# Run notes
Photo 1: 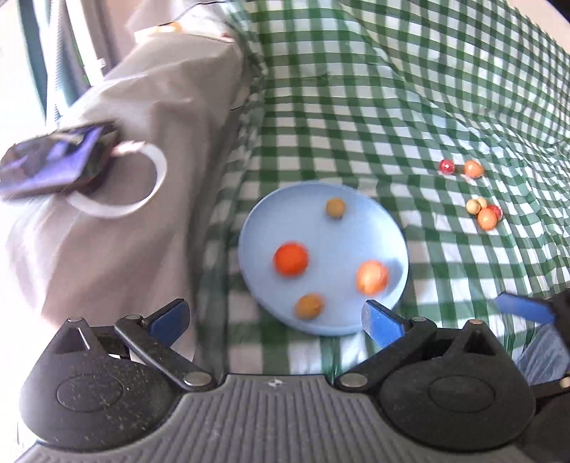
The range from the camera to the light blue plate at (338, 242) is 31.8cm.
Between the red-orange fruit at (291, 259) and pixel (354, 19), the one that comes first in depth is the red-orange fruit at (291, 259).
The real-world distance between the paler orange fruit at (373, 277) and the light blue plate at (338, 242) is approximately 6.9cm.
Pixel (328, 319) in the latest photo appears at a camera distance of 26.2cm.
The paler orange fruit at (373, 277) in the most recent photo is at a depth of 26.5cm.
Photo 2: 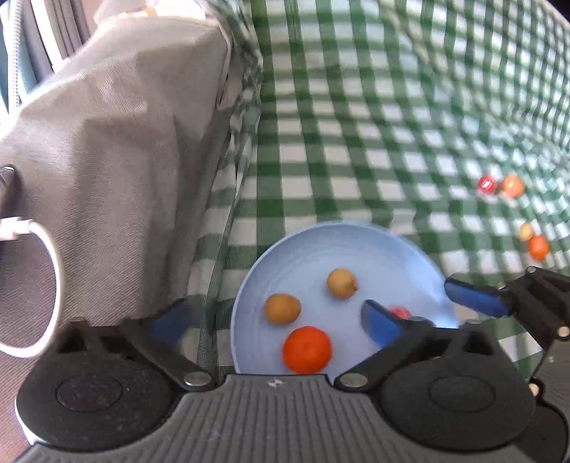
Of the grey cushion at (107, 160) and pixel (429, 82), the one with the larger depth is pixel (429, 82).
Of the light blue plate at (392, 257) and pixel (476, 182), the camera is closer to the light blue plate at (392, 257).
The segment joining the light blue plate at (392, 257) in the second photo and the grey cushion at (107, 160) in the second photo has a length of 24.6cm.
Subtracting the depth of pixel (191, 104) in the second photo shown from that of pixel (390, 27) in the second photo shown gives 9.2cm.
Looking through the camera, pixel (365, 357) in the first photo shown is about 24.6cm away.
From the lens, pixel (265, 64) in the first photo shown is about 48.0cm away.
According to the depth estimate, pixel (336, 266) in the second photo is 23.3cm from the camera.
